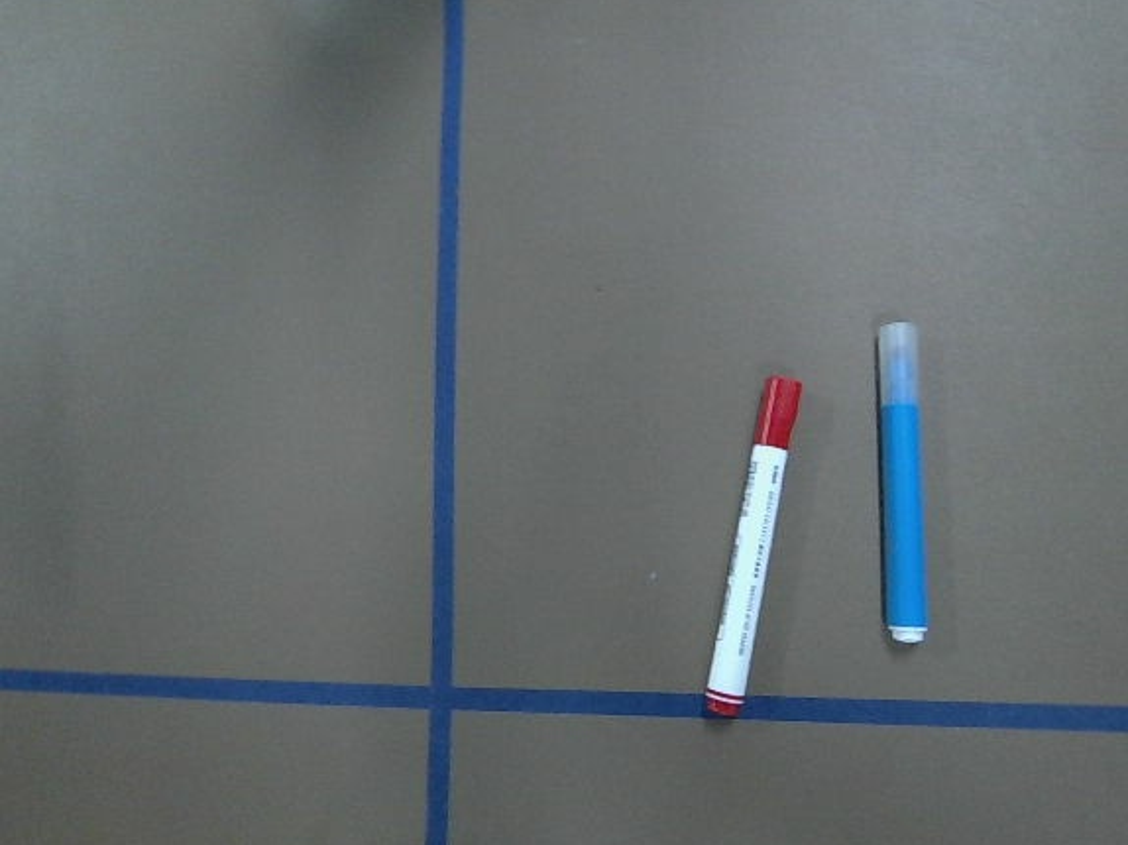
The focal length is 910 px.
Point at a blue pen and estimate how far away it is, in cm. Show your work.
Location: (897, 338)
Endpoints: (897, 323), (907, 641)
Apparent span = √((907 - 897)² + (641 - 323)²) = 318 px
Real span ≈ 13.4 cm
Distance from the camera = focal length × real span / apparent span = 910 × 13.4 / 318 = 38.3 cm
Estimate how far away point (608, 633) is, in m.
0.398
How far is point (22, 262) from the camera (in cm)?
47.5
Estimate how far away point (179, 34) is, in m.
0.483
